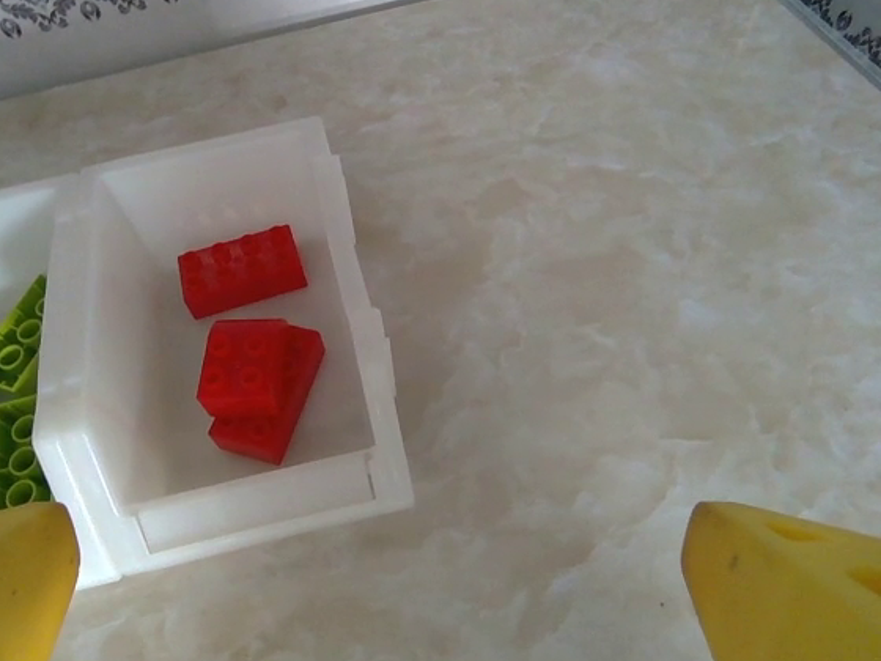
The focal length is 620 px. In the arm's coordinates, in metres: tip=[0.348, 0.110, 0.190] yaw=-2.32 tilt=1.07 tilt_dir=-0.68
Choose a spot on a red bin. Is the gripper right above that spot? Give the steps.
Red bin: pixel (370, 373)
Going straight down, the gripper lands at: (440, 655)
Gap right in the image ≈ -0.017 m
Gap up in the image ≈ 0.085 m
Image right, in the arm's axes = (cos(yaw), sin(yaw)) = (cos(-2.32), sin(-2.32)) = (-0.681, -0.732)
Image up, in the arm's axes = (-sin(yaw), cos(yaw)) = (0.732, -0.681)
Move = gap right × image right + gap up × image up = -0.017 × (-0.681, -0.732) + 0.085 × (0.732, -0.681) = (0.074, -0.045) m
New position = tip + move = (0.348, 0.110) + (0.074, -0.045) = (0.422, 0.065) m
Distance to move = √(0.074² + (-0.045)²) = 0.087 m
Lined up (within 0.02 m)? 0.087 ≥ 0.02, so no
